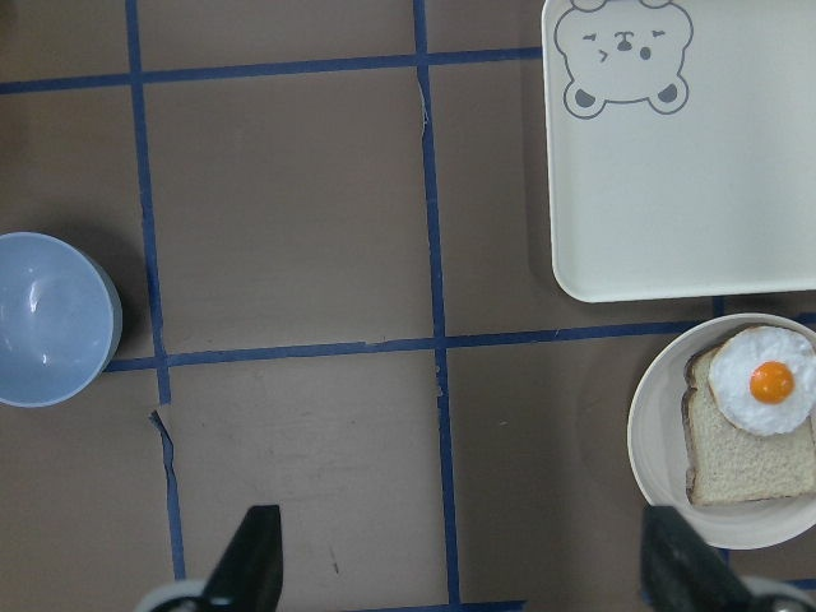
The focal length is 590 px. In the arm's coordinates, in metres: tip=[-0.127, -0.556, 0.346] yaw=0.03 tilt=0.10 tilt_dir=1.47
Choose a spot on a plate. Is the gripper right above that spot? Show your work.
Plate: at (655, 439)
Where the gripper would land: (425, 368)
Gap right in the image ≈ 0.195 m
Gap up in the image ≈ -0.065 m
Image right, in the arm's axes = (cos(yaw), sin(yaw)) = (cos(0.03), sin(0.03)) = (1.000, 0.030)
Image up, in the arm's axes = (-sin(yaw), cos(yaw)) = (-0.030, 1.000)
Move = gap right × image right + gap up × image up = 0.195 × (1.000, 0.030) + (-0.065) × (-0.030, 1.000) = (0.197, -0.059) m
New position = tip + move = (-0.127, -0.556) + (0.197, -0.059) = (0.070, -0.615) m
Length of the move = √(0.197² + (-0.059)²) = 0.206 m
Lined up (within 0.02 m)? 0.206 ≥ 0.02, so no
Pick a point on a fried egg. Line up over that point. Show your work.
Fried egg: at (763, 370)
Where the gripper would land: (425, 368)
Gap right in the image ≈ 0.274 m
Gap up in the image ≈ -0.004 m
Image right, in the arm's axes = (cos(yaw), sin(yaw)) = (cos(0.03), sin(0.03)) = (1.000, 0.030)
Image up, in the arm's axes = (-sin(yaw), cos(yaw)) = (-0.030, 1.000)
Move = gap right × image right + gap up × image up = 0.274 × (1.000, 0.030) + (-0.004) × (-0.030, 1.000) = (0.274, 0.004) m
New position = tip + move = (-0.127, -0.556) + (0.274, 0.004) = (0.147, -0.552) m
Length of the move = √(0.274² + 0.004²) = 0.274 m
Lined up before the move (within 0.02 m)? 0.274 ≥ 0.02, so no
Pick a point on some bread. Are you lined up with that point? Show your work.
Bread: at (737, 466)
Where the gripper would land: (425, 368)
Gap right in the image ≈ 0.258 m
Gap up in the image ≈ -0.086 m
Image right, in the arm's axes = (cos(yaw), sin(yaw)) = (cos(0.03), sin(0.03)) = (1.000, 0.030)
Image up, in the arm's axes = (-sin(yaw), cos(yaw)) = (-0.030, 1.000)
Move = gap right × image right + gap up × image up = 0.258 × (1.000, 0.030) + (-0.086) × (-0.030, 1.000) = (0.261, -0.078) m
New position = tip + move = (-0.127, -0.556) + (0.261, -0.078) = (0.134, -0.634) m
Length of the move = √(0.261² + (-0.078)²) = 0.272 m
Lined up (within 0.02 m)? 0.272 ≥ 0.02, so no
